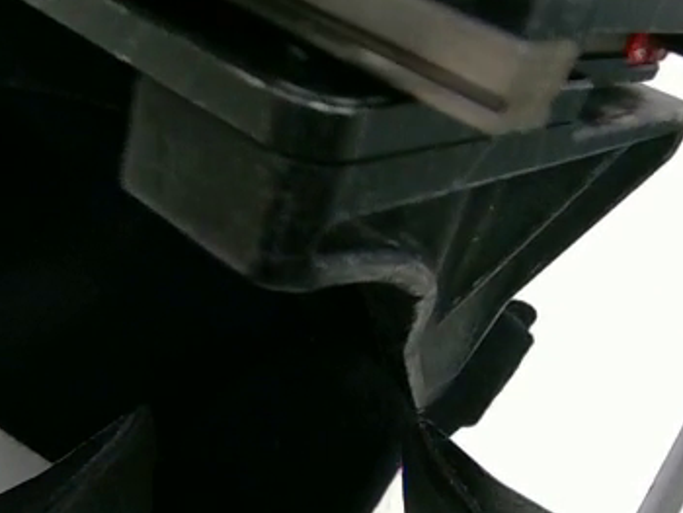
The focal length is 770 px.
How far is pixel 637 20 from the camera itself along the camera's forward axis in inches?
3.29

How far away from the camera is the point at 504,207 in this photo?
12.4 centimetres

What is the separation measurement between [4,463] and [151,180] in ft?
0.33

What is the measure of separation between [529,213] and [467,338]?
0.119 feet

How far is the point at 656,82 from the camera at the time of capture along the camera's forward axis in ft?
1.04

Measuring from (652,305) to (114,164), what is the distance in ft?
0.66

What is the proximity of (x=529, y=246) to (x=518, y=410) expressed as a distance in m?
0.10

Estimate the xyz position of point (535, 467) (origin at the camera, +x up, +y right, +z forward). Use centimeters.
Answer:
(-6.4, 5.9, 22.8)

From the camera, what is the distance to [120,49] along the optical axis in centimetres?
6.8

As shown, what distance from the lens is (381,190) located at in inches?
2.66

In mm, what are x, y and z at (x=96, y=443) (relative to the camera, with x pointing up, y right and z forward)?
(-31, -40, 121)

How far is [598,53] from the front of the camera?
0.357ft

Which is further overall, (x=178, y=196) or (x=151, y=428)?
(x=151, y=428)

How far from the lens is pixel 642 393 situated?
267mm

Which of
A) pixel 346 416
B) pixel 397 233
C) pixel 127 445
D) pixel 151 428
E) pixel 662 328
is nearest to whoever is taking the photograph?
pixel 397 233

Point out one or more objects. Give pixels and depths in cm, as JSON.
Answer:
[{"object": "black sock", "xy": [36, 299], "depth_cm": 15.4}]

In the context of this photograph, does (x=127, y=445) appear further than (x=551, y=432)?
No

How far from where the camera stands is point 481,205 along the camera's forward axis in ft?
0.39
